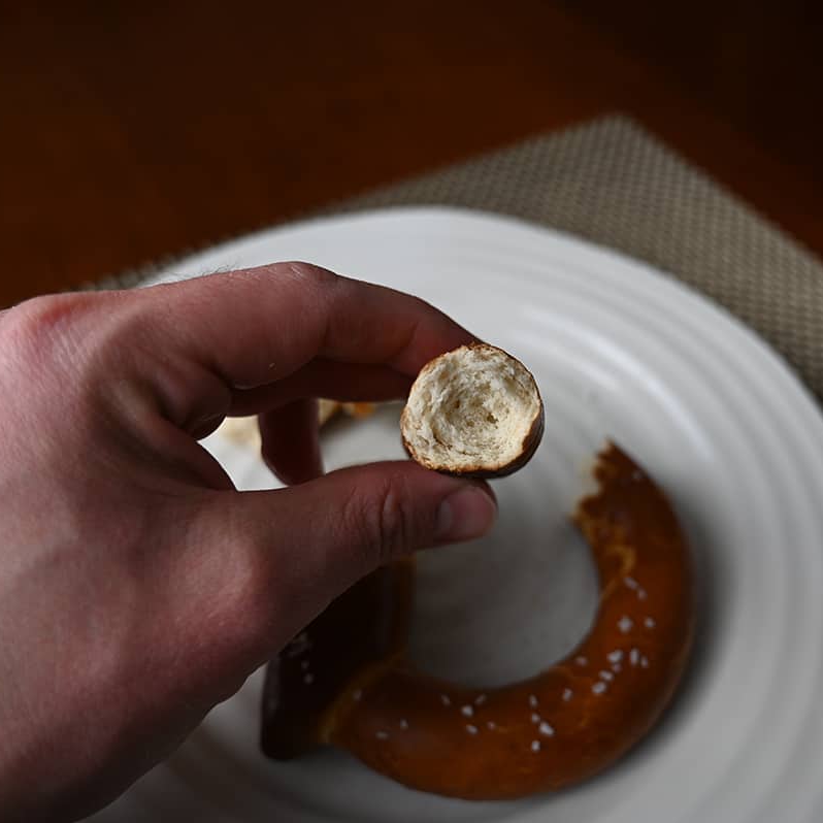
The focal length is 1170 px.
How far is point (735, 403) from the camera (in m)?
0.372
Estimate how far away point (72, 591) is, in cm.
23.1
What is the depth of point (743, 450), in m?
0.363
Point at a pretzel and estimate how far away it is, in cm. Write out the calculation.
Pixel: (511, 718)
Edges: (265, 751), (692, 599)
Apparent span = sqrt((692 - 265)**2 + (751 - 599)**2) = 453 px
True span ~ 12.0 cm
Depth = focal length * true span / apparent span = 1170 * 12.0 / 453 = 31.0 cm
